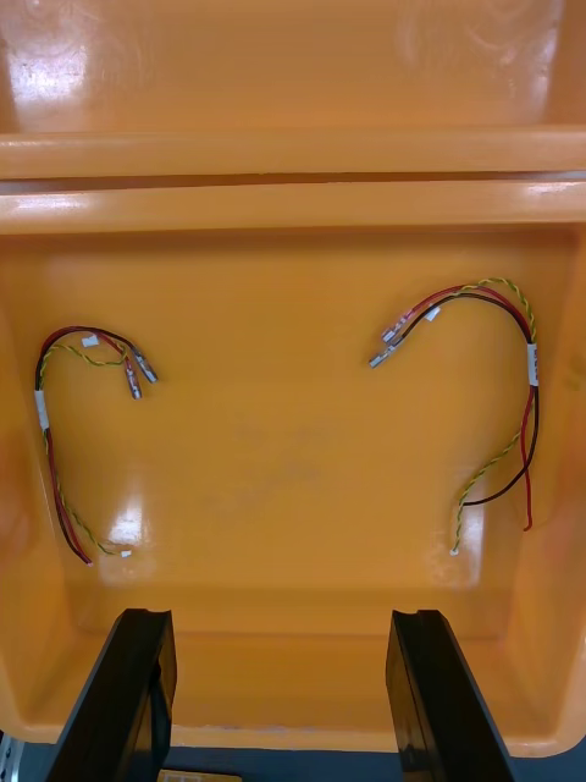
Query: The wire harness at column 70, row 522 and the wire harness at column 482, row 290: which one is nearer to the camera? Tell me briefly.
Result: Going with the wire harness at column 482, row 290.
